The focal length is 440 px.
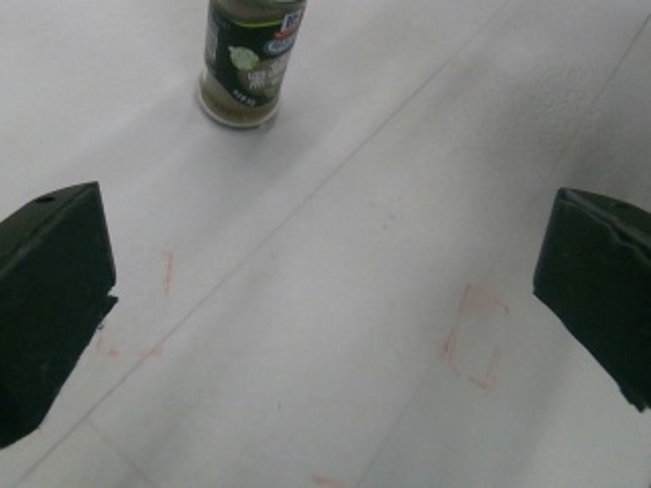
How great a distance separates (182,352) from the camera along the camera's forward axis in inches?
6.59

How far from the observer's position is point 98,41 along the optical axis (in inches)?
8.43

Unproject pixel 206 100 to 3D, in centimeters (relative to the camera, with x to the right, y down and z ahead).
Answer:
(-5.7, -6.8, 20.6)

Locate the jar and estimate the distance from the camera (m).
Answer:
[247,62], 0.178 m

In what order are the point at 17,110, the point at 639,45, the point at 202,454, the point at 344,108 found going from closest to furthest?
the point at 202,454
the point at 17,110
the point at 344,108
the point at 639,45

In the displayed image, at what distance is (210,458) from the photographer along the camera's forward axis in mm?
156

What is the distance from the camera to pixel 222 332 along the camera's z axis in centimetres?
17.5

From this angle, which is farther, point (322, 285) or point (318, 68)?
point (318, 68)

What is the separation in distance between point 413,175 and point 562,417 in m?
0.134

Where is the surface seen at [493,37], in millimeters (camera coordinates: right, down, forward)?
(115, -143, 311)

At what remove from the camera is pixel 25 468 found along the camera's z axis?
0.138m

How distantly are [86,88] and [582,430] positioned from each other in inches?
10.98

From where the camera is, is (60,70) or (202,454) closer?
(202,454)

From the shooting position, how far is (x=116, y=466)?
0.146m

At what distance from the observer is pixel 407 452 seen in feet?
0.585

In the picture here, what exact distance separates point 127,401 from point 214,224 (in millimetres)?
79

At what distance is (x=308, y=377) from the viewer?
0.586 ft

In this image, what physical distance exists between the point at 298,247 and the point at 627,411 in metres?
0.176
